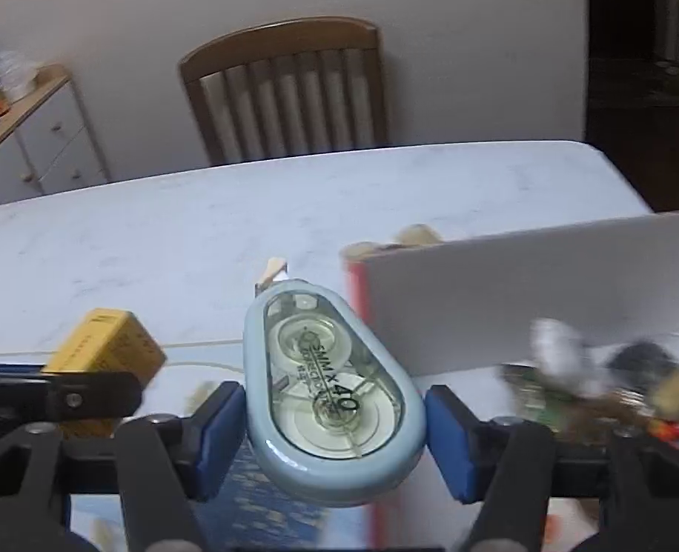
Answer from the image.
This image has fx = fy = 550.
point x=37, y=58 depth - 1.195 m
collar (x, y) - no collar visible
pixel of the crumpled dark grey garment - crumpled dark grey garment not found
